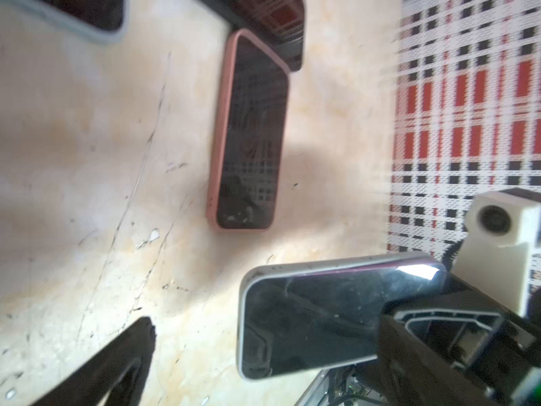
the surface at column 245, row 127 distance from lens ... 18.7 cm
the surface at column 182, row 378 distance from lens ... 16.9 cm
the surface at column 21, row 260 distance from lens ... 10.1 cm
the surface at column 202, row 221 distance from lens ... 17.3 cm
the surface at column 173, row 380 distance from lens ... 16.4 cm
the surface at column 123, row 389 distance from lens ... 7.9 cm
